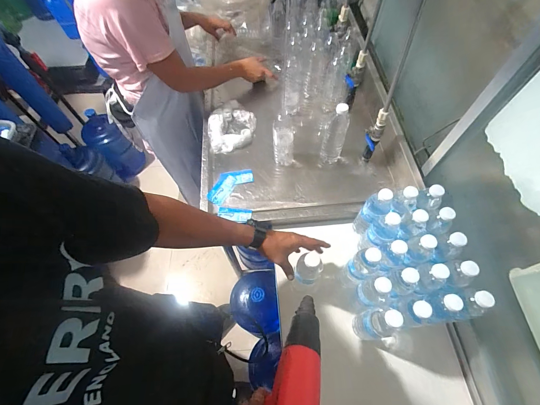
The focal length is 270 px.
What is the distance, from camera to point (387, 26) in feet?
3.393

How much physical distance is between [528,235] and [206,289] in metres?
1.460

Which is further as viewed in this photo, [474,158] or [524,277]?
[474,158]

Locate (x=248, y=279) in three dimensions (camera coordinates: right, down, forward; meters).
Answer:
(-0.102, 0.360, 1.276)

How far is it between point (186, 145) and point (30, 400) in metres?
1.036

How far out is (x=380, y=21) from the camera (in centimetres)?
104.3

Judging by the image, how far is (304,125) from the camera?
1.022 metres

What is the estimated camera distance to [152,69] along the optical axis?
887mm

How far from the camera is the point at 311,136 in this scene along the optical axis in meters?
0.976

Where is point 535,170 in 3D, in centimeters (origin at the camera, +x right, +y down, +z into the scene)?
(46.4, -5.6, 47.7)

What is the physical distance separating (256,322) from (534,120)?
3.635 feet

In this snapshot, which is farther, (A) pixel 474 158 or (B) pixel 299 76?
(B) pixel 299 76

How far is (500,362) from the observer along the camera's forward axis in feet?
2.094

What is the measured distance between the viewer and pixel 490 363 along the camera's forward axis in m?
0.643

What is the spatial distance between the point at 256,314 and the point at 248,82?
0.971 meters

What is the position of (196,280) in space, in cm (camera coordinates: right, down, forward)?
(-44.5, 47.7, 165.8)

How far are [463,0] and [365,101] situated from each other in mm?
402

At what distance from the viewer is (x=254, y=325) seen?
119.9 centimetres

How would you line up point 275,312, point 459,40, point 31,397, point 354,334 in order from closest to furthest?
point 31,397 < point 354,334 < point 459,40 < point 275,312

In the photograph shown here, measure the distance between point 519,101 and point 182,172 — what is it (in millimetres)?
1163

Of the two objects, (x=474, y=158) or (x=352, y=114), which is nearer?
(x=474, y=158)

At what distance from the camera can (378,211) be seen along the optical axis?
70.0 cm

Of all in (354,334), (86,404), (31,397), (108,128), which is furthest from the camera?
(108,128)
